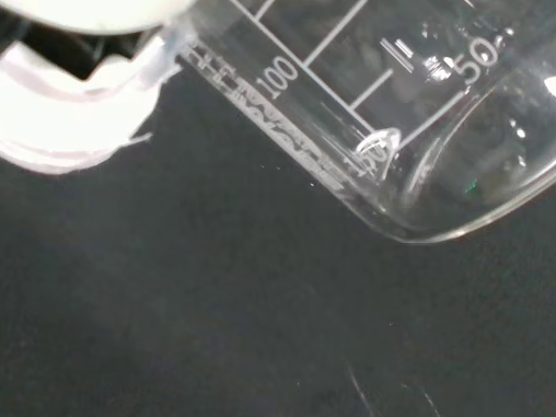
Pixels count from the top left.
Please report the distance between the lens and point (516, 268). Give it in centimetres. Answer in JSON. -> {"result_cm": 32.9}
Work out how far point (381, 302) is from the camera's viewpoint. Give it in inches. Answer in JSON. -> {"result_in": 11.1}
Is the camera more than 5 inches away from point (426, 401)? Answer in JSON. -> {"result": true}
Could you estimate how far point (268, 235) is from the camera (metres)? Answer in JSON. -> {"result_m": 0.264}
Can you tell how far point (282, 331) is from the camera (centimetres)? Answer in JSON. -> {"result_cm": 25.6}
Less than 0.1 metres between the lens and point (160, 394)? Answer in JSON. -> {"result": false}
